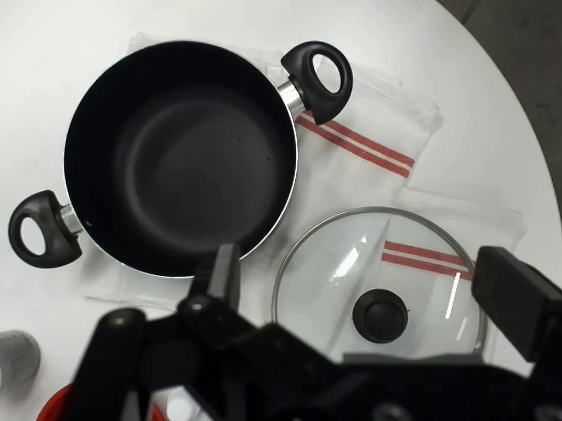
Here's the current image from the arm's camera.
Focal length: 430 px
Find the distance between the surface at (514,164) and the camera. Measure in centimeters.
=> 52 cm
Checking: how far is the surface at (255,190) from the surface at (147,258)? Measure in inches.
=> 6 in
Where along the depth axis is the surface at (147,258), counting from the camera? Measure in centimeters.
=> 50 cm
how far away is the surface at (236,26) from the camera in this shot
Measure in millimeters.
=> 566 mm
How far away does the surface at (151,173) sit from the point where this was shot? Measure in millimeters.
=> 552 mm
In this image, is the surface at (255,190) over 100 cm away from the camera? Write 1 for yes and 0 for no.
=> 0
